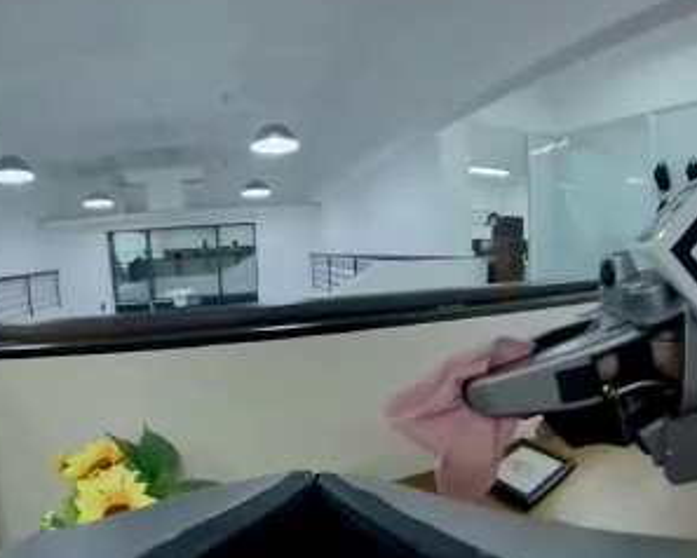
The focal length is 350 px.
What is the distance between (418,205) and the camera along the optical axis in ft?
12.657

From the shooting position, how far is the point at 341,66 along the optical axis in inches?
146.68

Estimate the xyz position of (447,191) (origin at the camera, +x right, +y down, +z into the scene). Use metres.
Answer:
(0.992, -0.885, 3.507)

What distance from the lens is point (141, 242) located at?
5607 millimetres

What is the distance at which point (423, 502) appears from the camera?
0.270 ft

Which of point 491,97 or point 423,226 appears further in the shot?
point 423,226

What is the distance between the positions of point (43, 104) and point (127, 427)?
15.885 feet

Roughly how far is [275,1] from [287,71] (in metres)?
0.981

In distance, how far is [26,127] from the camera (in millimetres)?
3346

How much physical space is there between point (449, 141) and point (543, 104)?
116.6 centimetres

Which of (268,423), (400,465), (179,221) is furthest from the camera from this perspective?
(179,221)

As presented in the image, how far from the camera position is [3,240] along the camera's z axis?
3857 millimetres

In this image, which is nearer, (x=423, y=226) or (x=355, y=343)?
(x=355, y=343)

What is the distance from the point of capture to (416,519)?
0.073 meters

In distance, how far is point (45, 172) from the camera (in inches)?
166.00

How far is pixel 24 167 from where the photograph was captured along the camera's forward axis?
2857 mm

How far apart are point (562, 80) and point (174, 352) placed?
4.051 m

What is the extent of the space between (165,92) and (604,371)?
4791 mm

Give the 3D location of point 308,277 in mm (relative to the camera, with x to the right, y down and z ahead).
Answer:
(-670, -24, 5962)

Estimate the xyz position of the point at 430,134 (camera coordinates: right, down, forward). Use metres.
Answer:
(0.882, -1.532, 3.644)

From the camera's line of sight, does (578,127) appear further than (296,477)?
Yes

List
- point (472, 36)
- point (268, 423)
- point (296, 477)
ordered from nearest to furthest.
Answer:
point (296, 477), point (268, 423), point (472, 36)

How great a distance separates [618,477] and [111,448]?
75.6 cm
